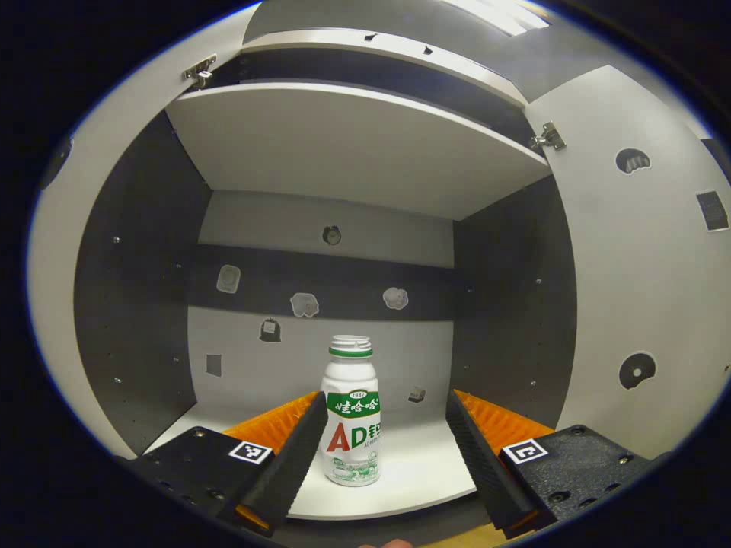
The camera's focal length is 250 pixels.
Q1. Okay, the bottle at (351, 412) versus the cabinet at (361, 145): which one's closer to the camera?
A1. The nearer one is the bottle.

Q2. Say the depth of the surface at (206, 347). [cm]
A2. The surface at (206, 347) sits about 31.5 centimetres away.

Q3. The surface at (570, 383) is how far from the camera, in cm?
A3. Roughly 16.9 centimetres from the viewpoint.

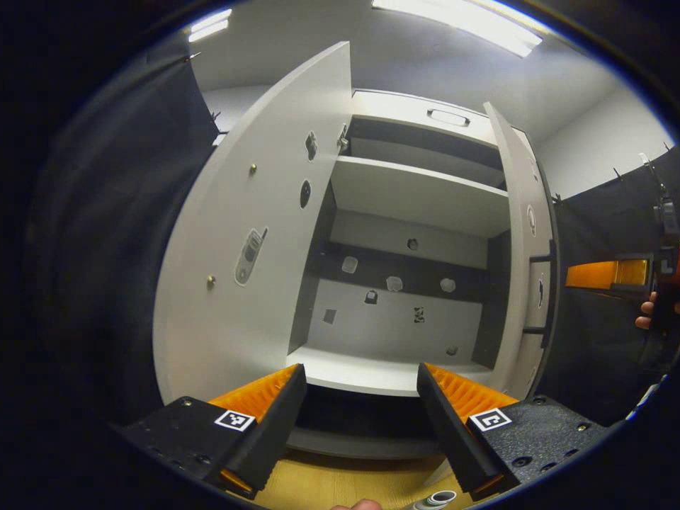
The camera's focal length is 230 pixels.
Q4. Okay, the surface at (380, 144) versus the open cabinet at (408, 234): which one's closer to the camera?
A4. The nearer one is the surface at (380, 144).

Q5. Say the depth of the surface at (370, 321). [cm]
A5. The surface at (370, 321) sits about 56.6 centimetres away.

Q6. The surface at (446, 97) is how far from the camera, in cm?
A6. Roughly 134.9 centimetres from the viewpoint.

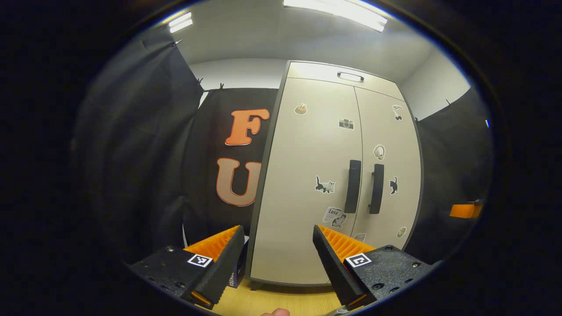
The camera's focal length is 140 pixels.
Q7. Okay, the surface at (217, 224) versus the cream cabinet at (307, 184): which one's closer to the camera?
A7. The nearer one is the cream cabinet at (307, 184).

Q8. Say the depth of the surface at (179, 235). [cm]
A8. The surface at (179, 235) sits about 63.6 centimetres away.

Q9. The surface at (362, 217) is how far from the camera, in cm?
A9. Roughly 29.3 centimetres from the viewpoint.

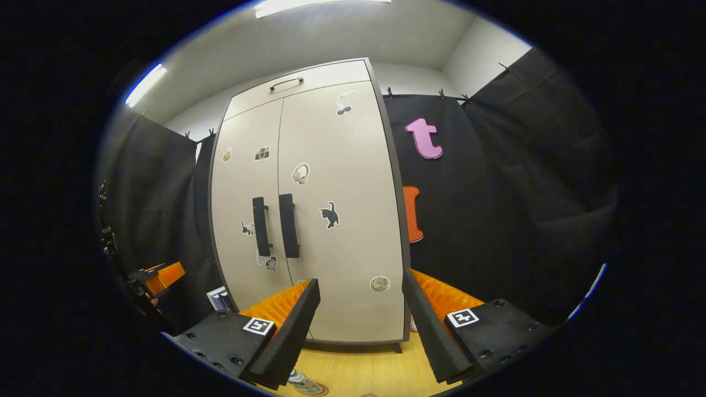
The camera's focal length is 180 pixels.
Q10. Okay, the surface at (389, 153) versus the surface at (465, 128): which one's closer to the camera?
A10. The nearer one is the surface at (389, 153).

Q11. Say the depth of the surface at (334, 232). [cm]
A11. The surface at (334, 232) sits about 36.8 centimetres away.

Q12. The surface at (292, 197) is how far from the camera, in cm?
A12. Roughly 36.3 centimetres from the viewpoint.

